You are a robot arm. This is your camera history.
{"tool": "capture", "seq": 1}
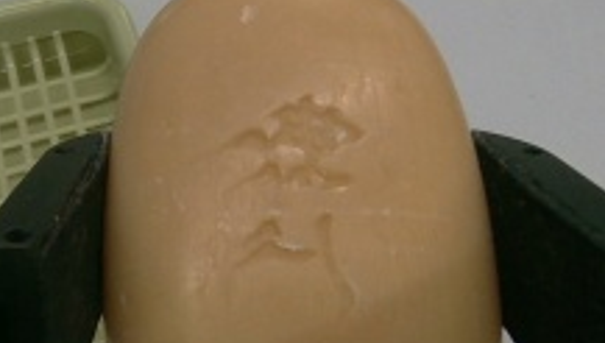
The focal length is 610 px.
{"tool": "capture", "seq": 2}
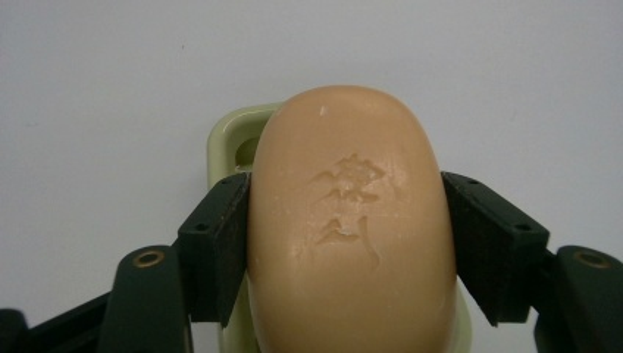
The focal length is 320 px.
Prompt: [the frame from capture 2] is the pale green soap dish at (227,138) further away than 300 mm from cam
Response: No.

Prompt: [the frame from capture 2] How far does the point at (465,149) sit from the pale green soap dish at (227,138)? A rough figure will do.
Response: I get 127 mm.

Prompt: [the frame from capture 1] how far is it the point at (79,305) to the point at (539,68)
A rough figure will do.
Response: ~214 mm

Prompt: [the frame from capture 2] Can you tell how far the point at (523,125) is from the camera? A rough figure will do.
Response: Looks like 184 mm.

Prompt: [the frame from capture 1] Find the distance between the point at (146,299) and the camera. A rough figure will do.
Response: Looks like 75 mm.

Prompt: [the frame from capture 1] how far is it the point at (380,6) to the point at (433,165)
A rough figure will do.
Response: Roughly 26 mm.

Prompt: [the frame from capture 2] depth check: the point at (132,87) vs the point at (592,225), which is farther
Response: The farther one is the point at (132,87).

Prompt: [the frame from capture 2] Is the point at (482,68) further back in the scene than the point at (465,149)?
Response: Yes.

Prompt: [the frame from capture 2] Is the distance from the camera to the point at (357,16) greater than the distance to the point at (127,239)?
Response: Yes.

